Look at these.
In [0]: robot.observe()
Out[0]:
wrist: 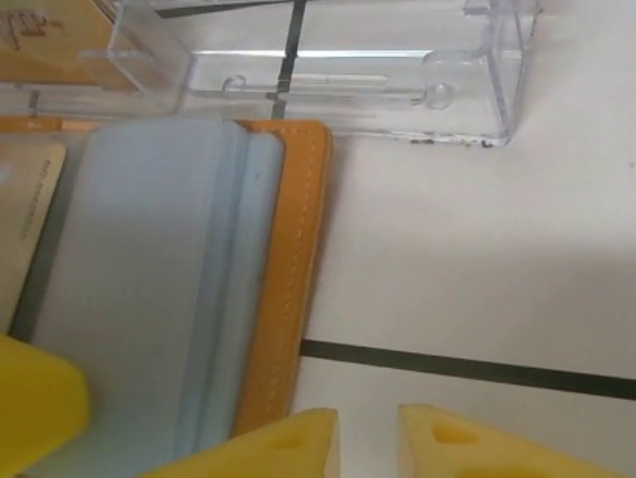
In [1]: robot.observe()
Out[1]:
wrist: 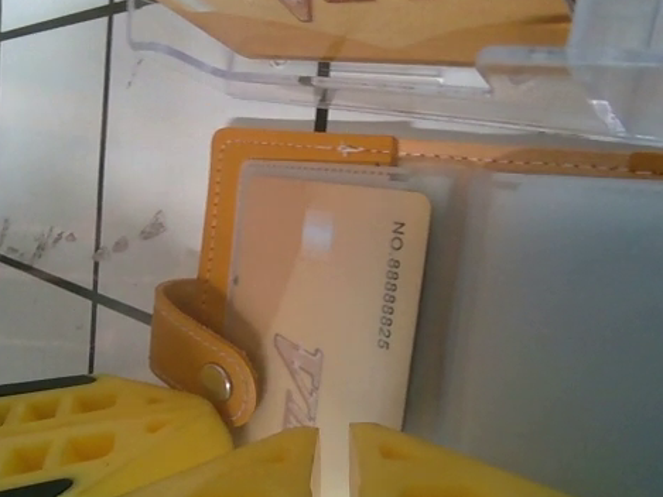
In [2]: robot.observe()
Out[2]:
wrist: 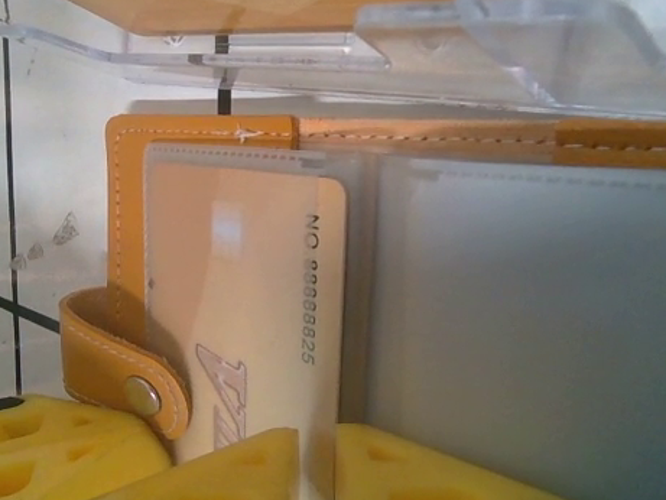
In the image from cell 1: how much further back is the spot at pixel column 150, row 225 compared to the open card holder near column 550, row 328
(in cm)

8.1 cm

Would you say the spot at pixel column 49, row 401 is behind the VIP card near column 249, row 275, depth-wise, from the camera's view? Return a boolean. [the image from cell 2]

true

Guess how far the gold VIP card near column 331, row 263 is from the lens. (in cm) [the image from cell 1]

11.5 cm

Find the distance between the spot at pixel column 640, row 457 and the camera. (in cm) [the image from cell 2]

7.3 cm

